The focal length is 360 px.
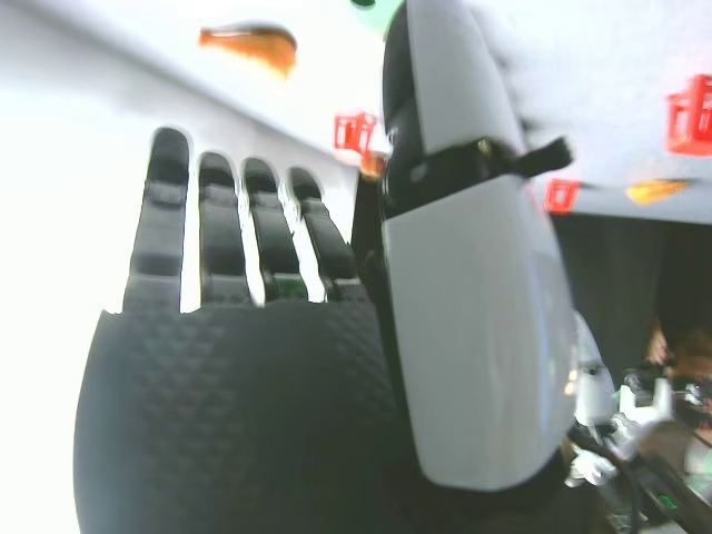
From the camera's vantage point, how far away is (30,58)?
0.276 meters

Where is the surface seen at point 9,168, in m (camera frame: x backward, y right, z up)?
(-0.281, -0.294, 0.091)

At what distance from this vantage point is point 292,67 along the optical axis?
275 mm

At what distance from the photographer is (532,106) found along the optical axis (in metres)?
0.292

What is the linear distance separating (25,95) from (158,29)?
13.0cm

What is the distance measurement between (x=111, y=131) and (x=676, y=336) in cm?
125.1

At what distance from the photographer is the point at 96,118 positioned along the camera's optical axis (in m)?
0.322

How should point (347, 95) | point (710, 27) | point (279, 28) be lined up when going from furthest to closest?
1. point (347, 95)
2. point (279, 28)
3. point (710, 27)

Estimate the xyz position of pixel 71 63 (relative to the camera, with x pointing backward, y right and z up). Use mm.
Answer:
(-299, -256, 190)

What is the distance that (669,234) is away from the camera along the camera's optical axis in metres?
0.839

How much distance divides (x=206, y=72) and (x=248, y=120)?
0.429ft

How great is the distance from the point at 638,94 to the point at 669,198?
1.113 feet

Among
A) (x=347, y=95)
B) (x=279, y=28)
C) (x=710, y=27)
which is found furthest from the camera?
(x=347, y=95)

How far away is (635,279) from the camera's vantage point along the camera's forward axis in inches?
33.75

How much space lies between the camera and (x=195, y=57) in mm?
311

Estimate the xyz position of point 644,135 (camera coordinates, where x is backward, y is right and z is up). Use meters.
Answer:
(-0.309, 0.260, 0.130)

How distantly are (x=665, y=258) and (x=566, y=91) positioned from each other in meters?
0.860

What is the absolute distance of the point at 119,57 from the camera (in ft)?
1.055

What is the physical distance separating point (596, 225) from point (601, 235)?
2.8 centimetres

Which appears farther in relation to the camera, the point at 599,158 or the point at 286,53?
the point at 599,158

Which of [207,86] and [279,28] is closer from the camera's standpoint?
[279,28]

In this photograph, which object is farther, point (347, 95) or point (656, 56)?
point (347, 95)

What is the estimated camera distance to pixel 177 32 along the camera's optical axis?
0.272m
